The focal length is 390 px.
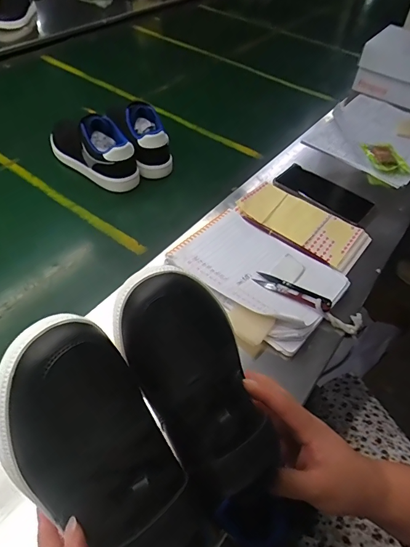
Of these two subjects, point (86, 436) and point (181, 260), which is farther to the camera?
point (181, 260)

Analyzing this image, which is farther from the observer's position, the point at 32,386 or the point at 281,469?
the point at 281,469

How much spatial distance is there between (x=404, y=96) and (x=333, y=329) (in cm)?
64.7

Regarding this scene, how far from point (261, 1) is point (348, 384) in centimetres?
142.6

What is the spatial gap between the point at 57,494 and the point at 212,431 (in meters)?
0.10

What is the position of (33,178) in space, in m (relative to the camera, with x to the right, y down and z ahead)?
(-0.303, -0.167, 0.682)

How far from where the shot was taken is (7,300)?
514mm

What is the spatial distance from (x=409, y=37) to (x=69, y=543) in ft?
3.30

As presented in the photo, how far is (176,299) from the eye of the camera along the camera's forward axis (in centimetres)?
26.6

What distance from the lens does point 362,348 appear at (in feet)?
3.54

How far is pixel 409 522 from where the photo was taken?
305 millimetres

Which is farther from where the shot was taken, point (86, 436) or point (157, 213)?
point (157, 213)

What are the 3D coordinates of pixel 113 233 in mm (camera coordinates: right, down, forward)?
(-142, -62, 605)

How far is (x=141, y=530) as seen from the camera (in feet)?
0.73

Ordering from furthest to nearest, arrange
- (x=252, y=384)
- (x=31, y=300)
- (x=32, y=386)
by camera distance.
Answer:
(x=31, y=300)
(x=252, y=384)
(x=32, y=386)

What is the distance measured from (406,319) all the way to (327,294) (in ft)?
3.07

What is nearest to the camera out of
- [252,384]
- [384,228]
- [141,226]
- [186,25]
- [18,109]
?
[252,384]

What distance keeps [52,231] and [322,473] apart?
0.51 m

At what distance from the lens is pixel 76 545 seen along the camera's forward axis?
0.23m

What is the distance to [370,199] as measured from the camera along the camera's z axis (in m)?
0.65

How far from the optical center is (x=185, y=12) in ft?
4.13

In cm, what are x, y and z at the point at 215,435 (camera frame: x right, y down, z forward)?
(0.7, 10.2, 25.0)

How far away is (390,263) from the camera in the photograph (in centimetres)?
151.3
